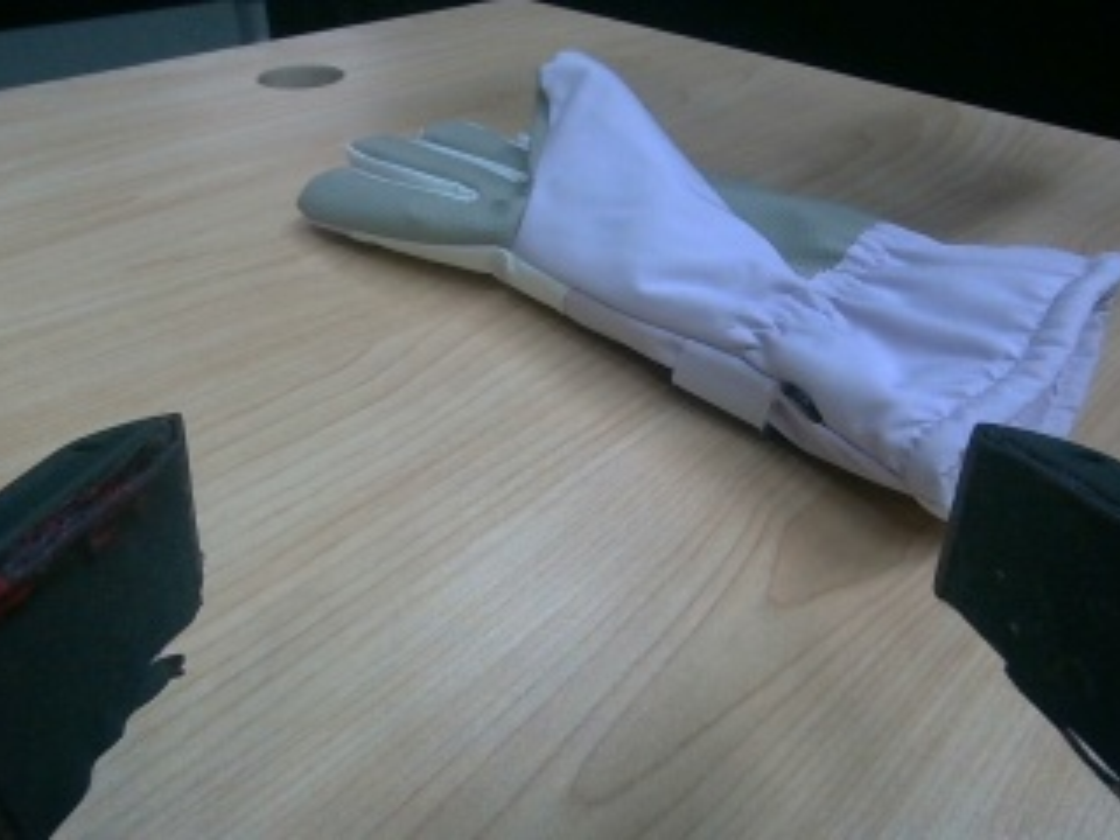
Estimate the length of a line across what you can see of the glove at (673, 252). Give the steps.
True span ≈ 24.1 cm
Edges: (370, 140), (1079, 402)
Span in the image = √((1079 - 370)² + (402 - 140)²) = 756 px
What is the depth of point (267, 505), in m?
0.17
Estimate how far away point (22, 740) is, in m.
0.06
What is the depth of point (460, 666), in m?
0.14
